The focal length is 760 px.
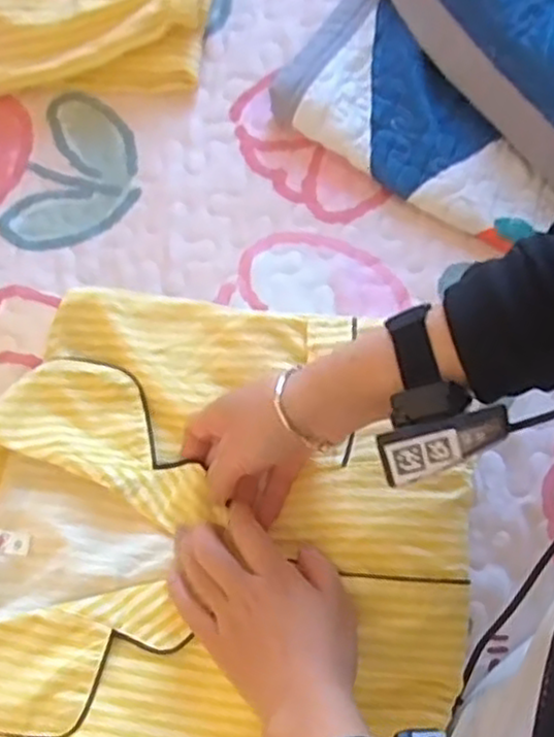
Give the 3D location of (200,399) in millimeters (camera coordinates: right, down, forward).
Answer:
(-52, 23, 530)

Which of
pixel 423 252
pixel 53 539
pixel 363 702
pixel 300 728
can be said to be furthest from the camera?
pixel 423 252

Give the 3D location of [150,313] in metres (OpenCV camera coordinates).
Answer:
(-0.089, -0.036, 0.552)

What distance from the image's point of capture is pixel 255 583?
17.18 inches

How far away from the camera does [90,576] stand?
0.482 metres

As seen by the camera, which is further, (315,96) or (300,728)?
(315,96)

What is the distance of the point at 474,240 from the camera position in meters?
0.561

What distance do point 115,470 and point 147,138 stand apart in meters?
0.278

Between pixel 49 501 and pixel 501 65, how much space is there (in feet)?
1.437

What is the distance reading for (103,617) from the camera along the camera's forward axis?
469 mm

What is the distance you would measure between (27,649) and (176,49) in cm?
45.6

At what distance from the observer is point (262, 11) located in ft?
2.193

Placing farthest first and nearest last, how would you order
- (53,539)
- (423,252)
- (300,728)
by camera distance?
(423,252) → (53,539) → (300,728)

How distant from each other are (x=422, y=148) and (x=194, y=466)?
287mm

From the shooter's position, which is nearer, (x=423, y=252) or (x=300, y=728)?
(x=300, y=728)

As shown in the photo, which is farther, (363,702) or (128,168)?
(128,168)

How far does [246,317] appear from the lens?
21.35 inches

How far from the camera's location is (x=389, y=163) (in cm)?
58.4

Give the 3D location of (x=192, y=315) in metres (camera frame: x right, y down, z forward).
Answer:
(-0.059, -0.035, 0.550)

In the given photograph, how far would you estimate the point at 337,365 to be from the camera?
16.37 inches

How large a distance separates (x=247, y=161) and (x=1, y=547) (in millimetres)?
340

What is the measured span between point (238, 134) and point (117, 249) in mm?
132

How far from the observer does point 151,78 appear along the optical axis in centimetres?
63.4
